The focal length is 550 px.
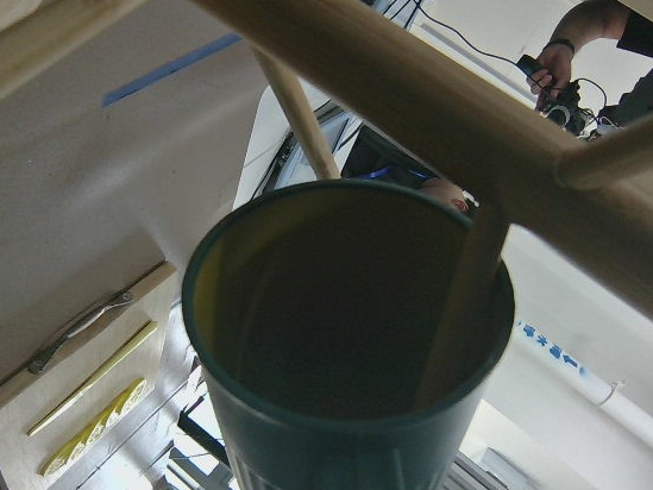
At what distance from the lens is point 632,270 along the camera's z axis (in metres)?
0.139

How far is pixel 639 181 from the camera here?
0.137 metres

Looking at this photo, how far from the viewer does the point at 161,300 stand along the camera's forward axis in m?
0.631

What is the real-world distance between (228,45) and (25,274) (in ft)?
0.770

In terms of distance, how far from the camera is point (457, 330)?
0.480 feet

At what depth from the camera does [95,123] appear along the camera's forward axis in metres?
0.365

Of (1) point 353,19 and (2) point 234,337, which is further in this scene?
(2) point 234,337

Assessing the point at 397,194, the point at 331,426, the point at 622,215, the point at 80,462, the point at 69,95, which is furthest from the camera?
the point at 80,462

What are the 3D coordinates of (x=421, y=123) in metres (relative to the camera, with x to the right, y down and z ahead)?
(0.025, -0.033, 0.150)

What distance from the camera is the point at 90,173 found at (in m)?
0.394

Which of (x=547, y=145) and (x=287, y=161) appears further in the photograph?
(x=287, y=161)

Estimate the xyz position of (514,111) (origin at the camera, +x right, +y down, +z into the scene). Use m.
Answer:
(0.048, -0.034, 0.143)

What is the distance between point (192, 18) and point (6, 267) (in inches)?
8.48

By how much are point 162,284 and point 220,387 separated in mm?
507

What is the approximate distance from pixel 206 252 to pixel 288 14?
0.070m

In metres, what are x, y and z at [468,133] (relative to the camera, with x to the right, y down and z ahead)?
(0.037, -0.029, 0.145)

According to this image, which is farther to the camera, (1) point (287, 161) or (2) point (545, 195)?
(1) point (287, 161)

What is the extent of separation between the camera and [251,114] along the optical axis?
21.92 inches

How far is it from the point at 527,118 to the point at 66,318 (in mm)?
472

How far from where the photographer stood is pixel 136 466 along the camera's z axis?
1.216m

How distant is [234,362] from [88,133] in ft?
0.813

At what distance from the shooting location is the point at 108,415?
719 mm

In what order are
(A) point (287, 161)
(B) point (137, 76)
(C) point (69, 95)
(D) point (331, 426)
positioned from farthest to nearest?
(A) point (287, 161), (B) point (137, 76), (C) point (69, 95), (D) point (331, 426)
